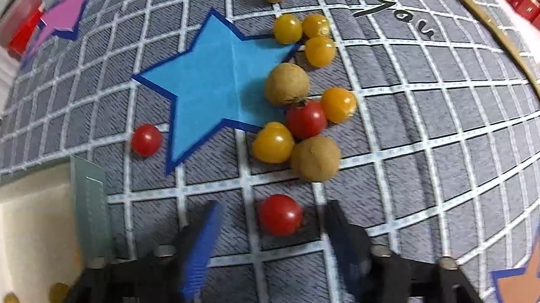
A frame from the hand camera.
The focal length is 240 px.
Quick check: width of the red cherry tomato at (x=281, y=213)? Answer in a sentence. The physical width of the red cherry tomato at (x=281, y=213) comes out to 2.3cm.
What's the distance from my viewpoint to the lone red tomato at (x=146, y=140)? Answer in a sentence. The range from the camera to the lone red tomato at (x=146, y=140) is 12.8cm.
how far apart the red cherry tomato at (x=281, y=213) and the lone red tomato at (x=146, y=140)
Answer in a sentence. As the crow flies, the red cherry tomato at (x=281, y=213) to the lone red tomato at (x=146, y=140) is 8.9cm.
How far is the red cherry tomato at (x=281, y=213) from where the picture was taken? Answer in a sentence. In this image, the depth of the red cherry tomato at (x=281, y=213) is roughly 11.1cm.
